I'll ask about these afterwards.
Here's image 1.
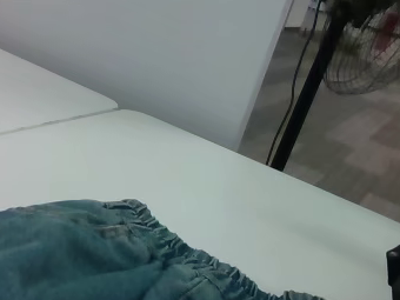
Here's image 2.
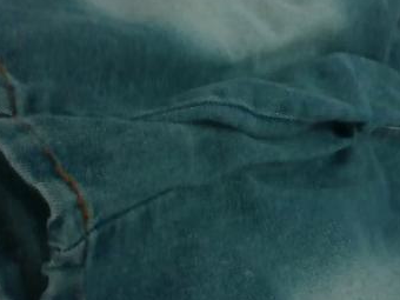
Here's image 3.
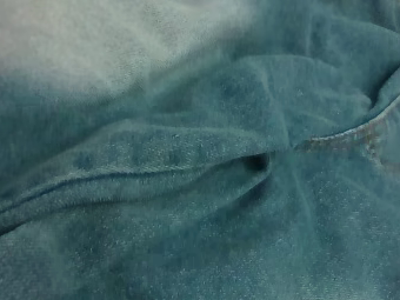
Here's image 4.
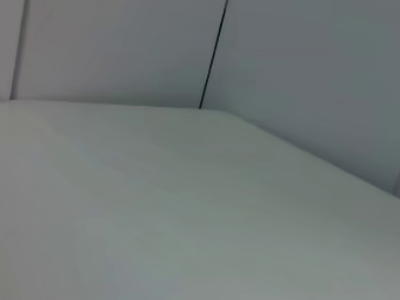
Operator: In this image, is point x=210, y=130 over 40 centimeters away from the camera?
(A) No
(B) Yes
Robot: B
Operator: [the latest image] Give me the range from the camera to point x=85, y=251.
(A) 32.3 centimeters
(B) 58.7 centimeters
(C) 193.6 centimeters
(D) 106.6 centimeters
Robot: B
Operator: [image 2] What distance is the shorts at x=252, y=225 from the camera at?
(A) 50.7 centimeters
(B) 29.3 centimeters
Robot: B
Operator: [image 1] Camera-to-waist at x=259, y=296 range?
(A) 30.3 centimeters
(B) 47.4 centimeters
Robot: B
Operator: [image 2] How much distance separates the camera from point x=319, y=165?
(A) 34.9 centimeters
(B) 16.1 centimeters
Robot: A
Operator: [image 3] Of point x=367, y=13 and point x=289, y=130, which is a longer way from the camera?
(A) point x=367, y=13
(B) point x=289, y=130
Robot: A
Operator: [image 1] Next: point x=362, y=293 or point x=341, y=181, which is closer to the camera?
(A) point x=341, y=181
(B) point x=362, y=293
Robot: B
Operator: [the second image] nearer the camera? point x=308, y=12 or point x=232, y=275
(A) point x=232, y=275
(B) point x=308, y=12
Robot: A
